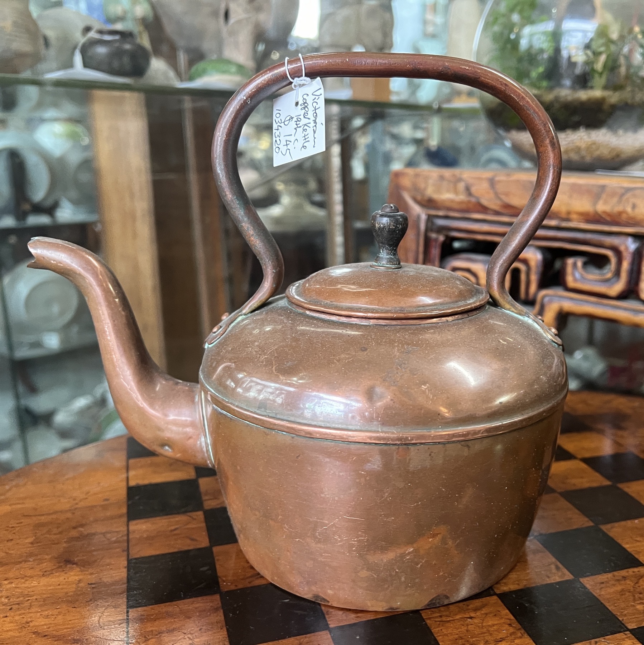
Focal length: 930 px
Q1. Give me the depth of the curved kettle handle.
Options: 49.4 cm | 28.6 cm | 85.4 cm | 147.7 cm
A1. 49.4 cm

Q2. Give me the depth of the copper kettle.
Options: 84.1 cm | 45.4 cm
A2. 45.4 cm

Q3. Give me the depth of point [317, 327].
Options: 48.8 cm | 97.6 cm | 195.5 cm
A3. 48.8 cm

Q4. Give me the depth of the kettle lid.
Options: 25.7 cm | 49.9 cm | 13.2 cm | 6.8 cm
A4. 49.9 cm

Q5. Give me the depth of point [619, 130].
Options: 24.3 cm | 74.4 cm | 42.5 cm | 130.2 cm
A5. 74.4 cm

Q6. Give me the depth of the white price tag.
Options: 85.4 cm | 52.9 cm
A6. 52.9 cm

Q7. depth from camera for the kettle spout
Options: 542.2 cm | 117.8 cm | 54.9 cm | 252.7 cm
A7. 54.9 cm

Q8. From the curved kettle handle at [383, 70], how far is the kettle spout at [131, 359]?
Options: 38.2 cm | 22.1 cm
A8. 22.1 cm

